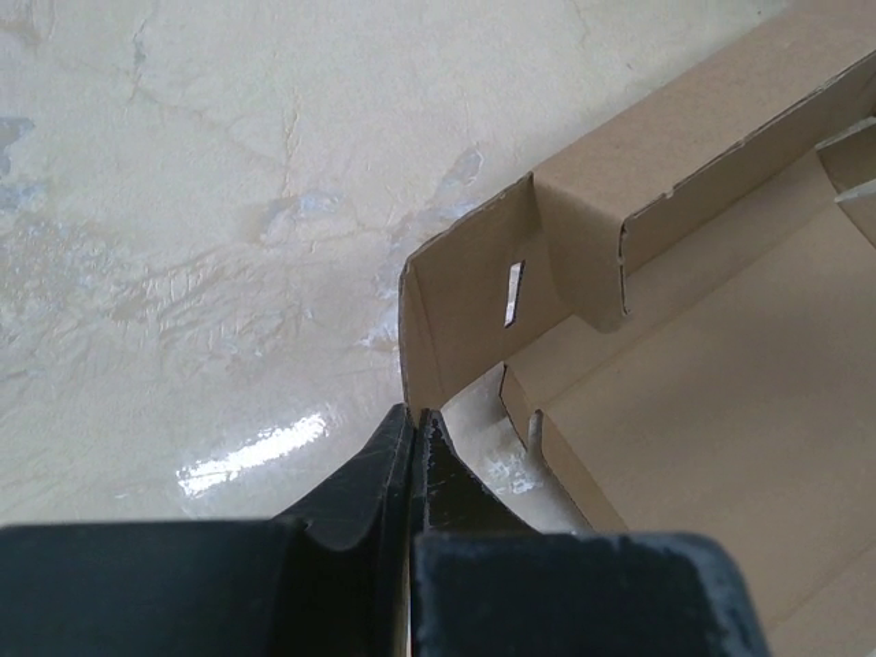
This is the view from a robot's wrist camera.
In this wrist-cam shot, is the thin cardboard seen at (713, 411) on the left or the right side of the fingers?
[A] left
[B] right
[B] right
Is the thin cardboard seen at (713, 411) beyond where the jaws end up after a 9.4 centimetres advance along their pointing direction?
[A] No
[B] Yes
[A] No
